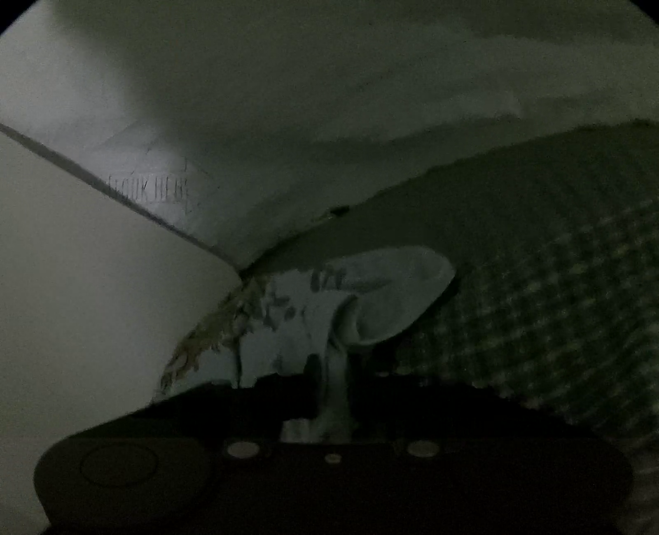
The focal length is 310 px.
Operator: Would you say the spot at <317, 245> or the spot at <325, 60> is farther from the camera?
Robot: The spot at <317, 245>
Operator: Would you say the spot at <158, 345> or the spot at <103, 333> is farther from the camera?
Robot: The spot at <158, 345>
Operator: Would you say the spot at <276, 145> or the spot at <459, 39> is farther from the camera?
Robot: The spot at <276, 145>
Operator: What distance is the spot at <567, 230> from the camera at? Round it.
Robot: 16 cm
